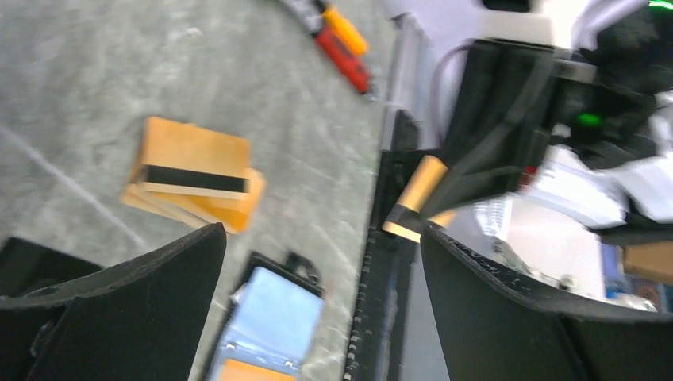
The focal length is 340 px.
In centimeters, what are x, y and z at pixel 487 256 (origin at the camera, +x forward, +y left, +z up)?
(80.9, -36.0, -15.2)

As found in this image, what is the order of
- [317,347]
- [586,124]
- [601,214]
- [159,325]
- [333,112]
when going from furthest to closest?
[601,214], [333,112], [317,347], [586,124], [159,325]

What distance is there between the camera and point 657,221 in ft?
1.391

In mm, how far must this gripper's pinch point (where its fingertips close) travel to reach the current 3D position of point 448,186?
113

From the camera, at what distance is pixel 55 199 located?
0.208 metres

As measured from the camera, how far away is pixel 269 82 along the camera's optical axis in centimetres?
34.6

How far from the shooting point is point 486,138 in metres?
0.218

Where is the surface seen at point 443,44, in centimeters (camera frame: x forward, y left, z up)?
(64.7, -20.4, 28.0)

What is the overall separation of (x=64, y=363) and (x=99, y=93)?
0.225 metres

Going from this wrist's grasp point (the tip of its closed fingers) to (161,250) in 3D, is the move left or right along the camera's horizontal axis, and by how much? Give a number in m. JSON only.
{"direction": "left", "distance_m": 0.049}

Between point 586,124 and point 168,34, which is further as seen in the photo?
point 586,124

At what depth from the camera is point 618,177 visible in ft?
1.228

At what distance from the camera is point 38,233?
7.92 inches

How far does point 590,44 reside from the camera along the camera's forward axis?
0.805 ft

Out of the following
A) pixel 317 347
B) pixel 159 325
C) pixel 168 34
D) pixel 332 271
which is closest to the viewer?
pixel 159 325

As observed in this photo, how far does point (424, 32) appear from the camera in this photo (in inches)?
24.91

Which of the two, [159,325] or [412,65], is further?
[412,65]

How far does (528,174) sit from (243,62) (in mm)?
263

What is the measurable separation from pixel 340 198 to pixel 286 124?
0.369 ft

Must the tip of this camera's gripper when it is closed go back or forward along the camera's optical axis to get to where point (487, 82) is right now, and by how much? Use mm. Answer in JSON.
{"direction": "forward", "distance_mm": 75}

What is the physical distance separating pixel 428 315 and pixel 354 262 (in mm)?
211

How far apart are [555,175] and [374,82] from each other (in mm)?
263

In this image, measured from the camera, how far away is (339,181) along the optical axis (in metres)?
0.417

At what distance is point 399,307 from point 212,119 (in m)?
0.355

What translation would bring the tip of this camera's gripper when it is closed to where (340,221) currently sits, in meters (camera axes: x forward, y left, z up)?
(0.261, -0.011, -0.016)

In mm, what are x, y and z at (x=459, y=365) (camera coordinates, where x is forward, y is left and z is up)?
(103, -38, -52)

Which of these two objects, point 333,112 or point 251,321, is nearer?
point 251,321
